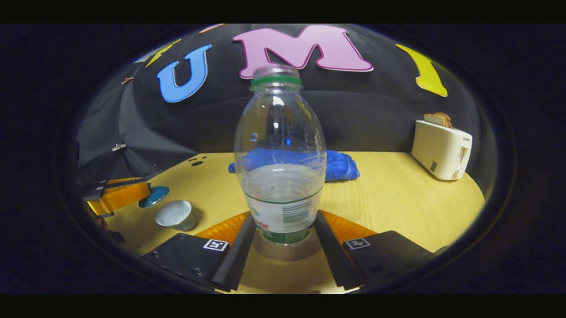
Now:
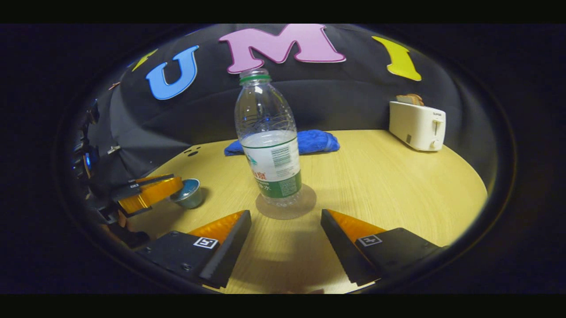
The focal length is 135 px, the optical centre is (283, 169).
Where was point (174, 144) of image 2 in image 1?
[180, 150]
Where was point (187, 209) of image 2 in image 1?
[180, 230]
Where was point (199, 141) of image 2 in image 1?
[206, 150]
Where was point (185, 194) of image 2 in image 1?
[175, 217]
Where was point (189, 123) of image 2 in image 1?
[197, 129]
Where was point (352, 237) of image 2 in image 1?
on the gripper
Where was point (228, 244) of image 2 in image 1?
on the gripper
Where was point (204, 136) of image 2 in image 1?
[212, 145]
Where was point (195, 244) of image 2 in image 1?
on the gripper
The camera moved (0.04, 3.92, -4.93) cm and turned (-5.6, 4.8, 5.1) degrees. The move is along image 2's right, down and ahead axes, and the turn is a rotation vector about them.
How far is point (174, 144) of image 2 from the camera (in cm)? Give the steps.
Same point in image 1: (180, 150)
Lens distortion: too large to triangulate
Estimated depth ≈ 52.1 cm
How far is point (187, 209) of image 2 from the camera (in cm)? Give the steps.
Same point in image 1: (180, 230)
Lens distortion: too large to triangulate
Estimated depth ≈ 20.4 cm
